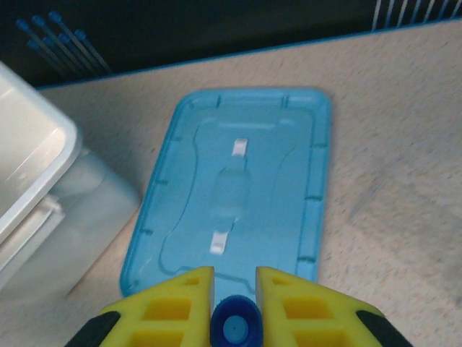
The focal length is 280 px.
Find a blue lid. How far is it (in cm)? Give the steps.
Pixel: (233, 204)
Endpoints: (148, 187), (324, 199)
Size in the image = √((324 - 148)² + (199 - 187)²) = 176 px
Real size ≈ 25.0 cm
Depth = focal length · real size / size in the image = 280 · 25.0 / 176 = 39.8 cm
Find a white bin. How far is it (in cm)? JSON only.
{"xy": [90, 198], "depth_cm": 32.5}
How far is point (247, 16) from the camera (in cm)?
45.2
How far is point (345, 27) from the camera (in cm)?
45.6
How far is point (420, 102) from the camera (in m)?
0.37
